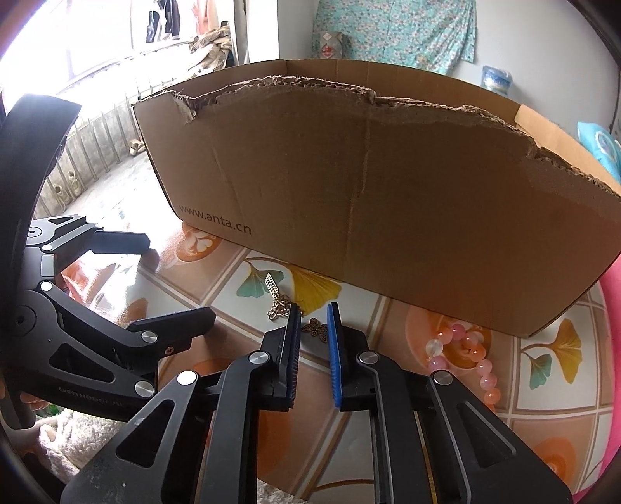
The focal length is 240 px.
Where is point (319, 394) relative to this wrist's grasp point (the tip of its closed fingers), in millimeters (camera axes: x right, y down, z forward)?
(1, 55, 9)

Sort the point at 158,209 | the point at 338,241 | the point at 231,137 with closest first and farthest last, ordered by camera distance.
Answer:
the point at 231,137 → the point at 338,241 → the point at 158,209

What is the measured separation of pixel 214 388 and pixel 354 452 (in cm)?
11.2

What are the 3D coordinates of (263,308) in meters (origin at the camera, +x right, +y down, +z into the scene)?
(-0.042, 0.041, 0.181)

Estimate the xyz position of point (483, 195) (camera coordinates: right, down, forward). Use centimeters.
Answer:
(7.7, -2.8, 8.7)

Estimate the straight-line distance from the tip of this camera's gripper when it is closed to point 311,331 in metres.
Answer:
0.044

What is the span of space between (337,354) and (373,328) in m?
0.092

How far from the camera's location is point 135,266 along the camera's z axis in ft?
0.678

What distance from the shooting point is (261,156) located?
0.127 m

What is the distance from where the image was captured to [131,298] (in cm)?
18.1

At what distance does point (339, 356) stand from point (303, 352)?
0.274 feet

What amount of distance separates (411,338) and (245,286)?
0.460ft

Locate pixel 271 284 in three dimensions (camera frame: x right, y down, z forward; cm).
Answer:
(-3.7, 2.4, 19.2)

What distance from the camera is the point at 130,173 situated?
1.340m

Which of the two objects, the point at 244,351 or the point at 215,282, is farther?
the point at 215,282

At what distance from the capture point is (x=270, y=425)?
12.4cm

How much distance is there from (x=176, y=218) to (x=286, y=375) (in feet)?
0.850

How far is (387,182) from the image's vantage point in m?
0.108

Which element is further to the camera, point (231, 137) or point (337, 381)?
point (231, 137)

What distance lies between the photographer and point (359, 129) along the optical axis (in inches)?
3.63

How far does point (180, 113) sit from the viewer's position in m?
0.119

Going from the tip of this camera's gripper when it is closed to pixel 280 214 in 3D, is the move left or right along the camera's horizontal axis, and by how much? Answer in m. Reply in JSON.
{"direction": "left", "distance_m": 0.026}

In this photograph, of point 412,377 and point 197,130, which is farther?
point 197,130

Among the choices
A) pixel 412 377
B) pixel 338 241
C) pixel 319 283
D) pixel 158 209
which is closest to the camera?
pixel 412 377

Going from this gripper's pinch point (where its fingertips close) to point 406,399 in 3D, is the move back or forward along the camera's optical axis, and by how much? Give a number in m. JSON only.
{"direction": "back", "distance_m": 0.073}

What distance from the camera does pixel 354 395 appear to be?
0.065 meters

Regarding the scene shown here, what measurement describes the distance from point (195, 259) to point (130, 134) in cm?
239.9
